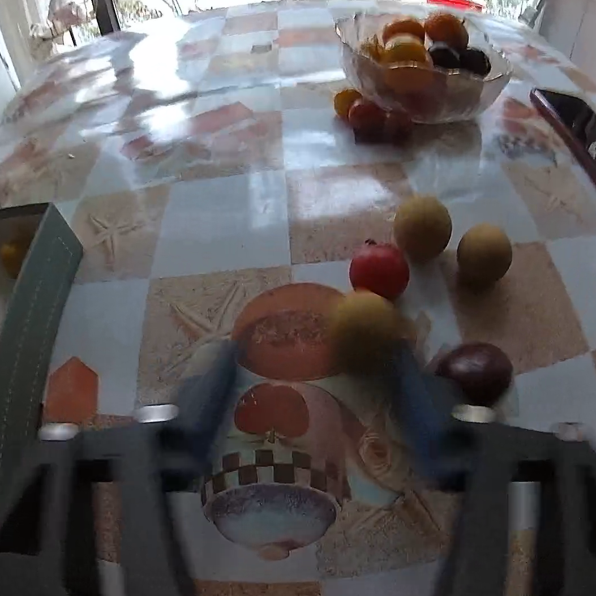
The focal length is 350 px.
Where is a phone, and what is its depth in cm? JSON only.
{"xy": [595, 156], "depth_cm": 18.7}
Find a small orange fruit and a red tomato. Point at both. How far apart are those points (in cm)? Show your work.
Small orange fruit: at (406, 26), depth ≈ 21.1 cm
Red tomato: at (378, 269), depth ≈ 12.6 cm
Difference in the image plane ≈ 18.1 cm
Depth difference = 21.1 - 12.6 = 8.5 cm
Straight-line distance = sqrt(difference in the image plane^2 + depth difference^2) = sqrt(18.1^2 + 8.5^2) = 20.0 cm
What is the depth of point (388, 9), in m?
0.36
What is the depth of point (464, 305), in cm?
13.5
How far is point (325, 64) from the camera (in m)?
0.26
